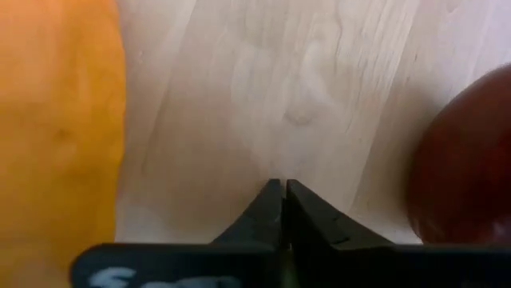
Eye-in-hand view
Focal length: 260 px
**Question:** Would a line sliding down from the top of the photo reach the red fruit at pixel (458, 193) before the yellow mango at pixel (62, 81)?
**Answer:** No.

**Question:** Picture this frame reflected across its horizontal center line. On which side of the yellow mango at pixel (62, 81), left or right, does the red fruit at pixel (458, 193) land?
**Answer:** Right.

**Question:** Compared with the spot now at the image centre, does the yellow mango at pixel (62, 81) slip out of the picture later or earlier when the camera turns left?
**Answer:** Later.

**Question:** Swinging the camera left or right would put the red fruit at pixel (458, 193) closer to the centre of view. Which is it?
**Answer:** Right.

